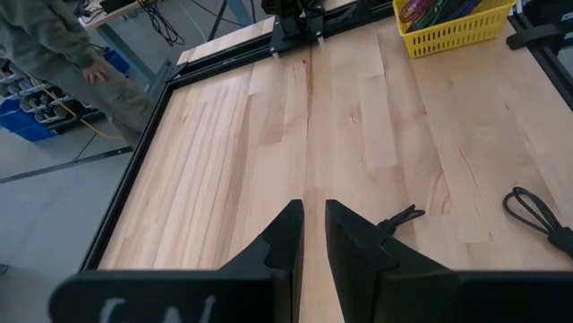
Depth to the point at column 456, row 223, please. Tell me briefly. 32.5 centimeters, roughly.
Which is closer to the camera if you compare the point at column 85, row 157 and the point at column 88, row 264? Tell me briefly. Closer: the point at column 88, row 264
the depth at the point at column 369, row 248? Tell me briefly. It's 6.8 centimeters away.
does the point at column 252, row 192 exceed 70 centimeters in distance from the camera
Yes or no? no
